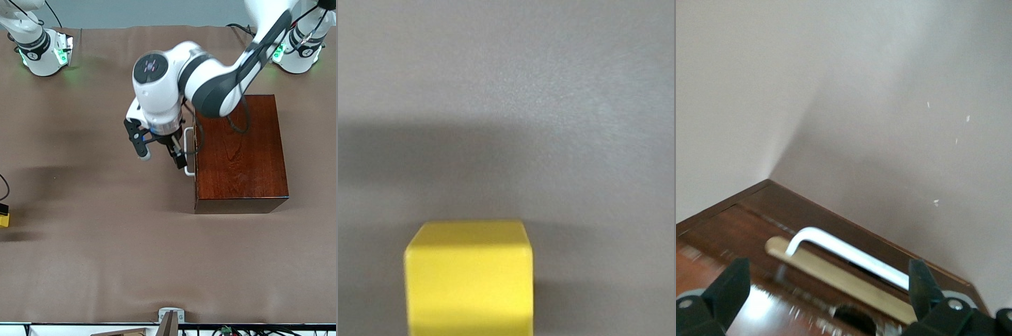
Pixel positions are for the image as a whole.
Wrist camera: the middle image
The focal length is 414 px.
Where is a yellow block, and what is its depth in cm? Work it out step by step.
Position in the image: (467, 292)
Endpoints: (405, 296), (533, 292)
Size in the image = √((533 - 405)² + (296 - 292)²) = 128 px
Physical size ≈ 4.8 cm
Distance = focal length × physical size / size in the image = 414 × 4.8 / 128 = 15.5 cm
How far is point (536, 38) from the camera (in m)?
0.188
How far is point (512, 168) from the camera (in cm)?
19.7
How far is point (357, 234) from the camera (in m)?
0.203
